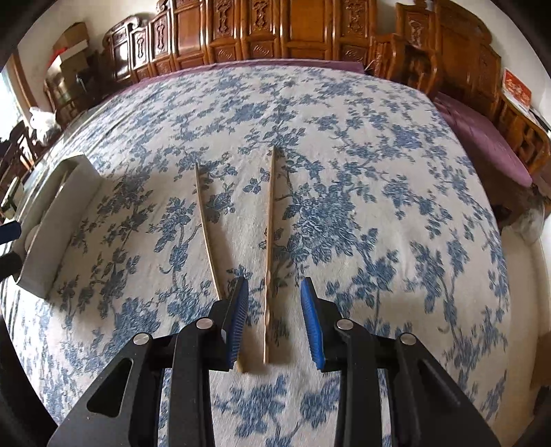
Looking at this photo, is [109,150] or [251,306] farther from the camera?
[109,150]

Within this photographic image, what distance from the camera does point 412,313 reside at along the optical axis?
124 millimetres

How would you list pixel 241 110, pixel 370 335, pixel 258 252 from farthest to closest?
pixel 241 110
pixel 258 252
pixel 370 335

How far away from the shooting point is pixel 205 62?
0.924 m

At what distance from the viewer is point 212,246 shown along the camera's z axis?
0.166 metres

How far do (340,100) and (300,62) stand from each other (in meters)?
0.716

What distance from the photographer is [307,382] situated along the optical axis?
10.9 cm

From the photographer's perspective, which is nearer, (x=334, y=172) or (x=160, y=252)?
(x=160, y=252)

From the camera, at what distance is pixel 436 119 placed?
0.271 metres

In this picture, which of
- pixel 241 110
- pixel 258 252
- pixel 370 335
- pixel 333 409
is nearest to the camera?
pixel 370 335

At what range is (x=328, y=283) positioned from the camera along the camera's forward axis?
0.144m

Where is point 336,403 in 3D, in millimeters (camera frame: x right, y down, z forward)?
(40, 111, 99)

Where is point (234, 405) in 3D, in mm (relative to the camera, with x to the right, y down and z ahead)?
(-26, 114, 103)

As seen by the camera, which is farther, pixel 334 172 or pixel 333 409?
pixel 334 172

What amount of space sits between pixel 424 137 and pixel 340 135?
0.477ft

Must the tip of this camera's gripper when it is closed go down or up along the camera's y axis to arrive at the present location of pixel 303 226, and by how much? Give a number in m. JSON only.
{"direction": "up", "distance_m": 0.041}

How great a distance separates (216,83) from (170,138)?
0.755ft

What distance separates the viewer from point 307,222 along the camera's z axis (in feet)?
0.561

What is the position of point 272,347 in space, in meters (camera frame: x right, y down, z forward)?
(-0.001, 0.075, 0.123)

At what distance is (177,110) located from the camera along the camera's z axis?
31.6 centimetres

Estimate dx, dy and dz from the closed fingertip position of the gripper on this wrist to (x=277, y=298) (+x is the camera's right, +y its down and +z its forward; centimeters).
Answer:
(0.1, 0.9, 1.2)

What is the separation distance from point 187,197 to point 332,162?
0.497 feet

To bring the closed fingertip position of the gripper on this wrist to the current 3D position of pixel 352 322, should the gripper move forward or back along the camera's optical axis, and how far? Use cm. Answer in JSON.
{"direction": "back", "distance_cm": 4.9}

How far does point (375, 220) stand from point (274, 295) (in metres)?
0.105

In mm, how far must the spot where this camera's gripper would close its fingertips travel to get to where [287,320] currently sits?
24

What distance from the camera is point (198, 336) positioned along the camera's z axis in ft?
0.227

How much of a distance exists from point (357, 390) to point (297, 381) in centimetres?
8.2
